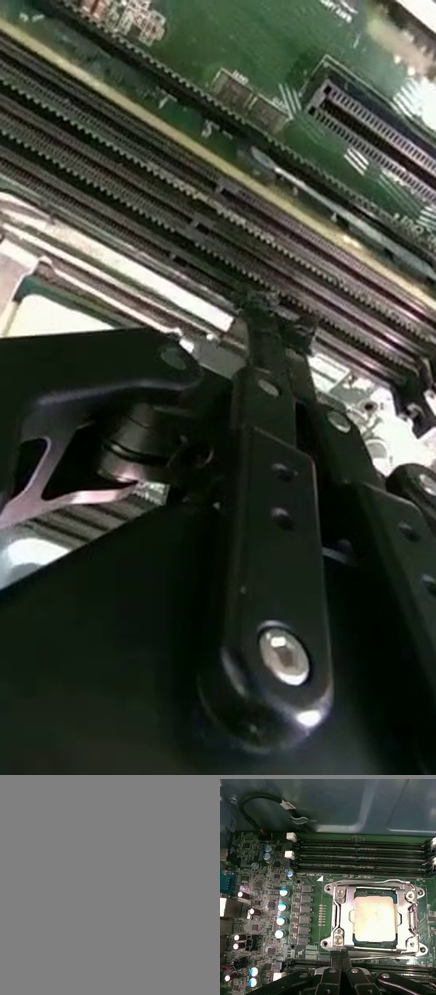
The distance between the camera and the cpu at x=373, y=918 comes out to 17.0 cm.
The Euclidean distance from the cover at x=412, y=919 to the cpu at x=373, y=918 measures 3.7 cm.
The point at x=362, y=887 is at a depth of 18.0 cm.
